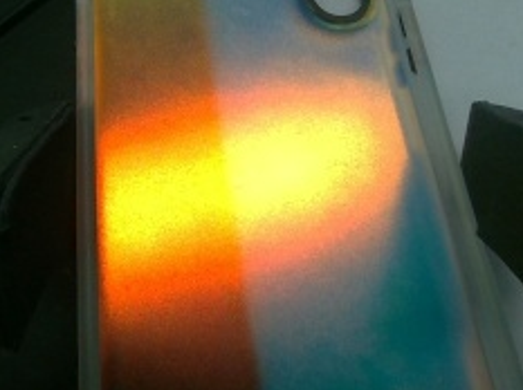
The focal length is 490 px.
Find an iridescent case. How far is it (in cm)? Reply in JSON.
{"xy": [283, 272], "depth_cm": 8.3}
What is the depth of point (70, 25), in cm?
10.8
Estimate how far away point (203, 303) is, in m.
0.081
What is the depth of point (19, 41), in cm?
11.7
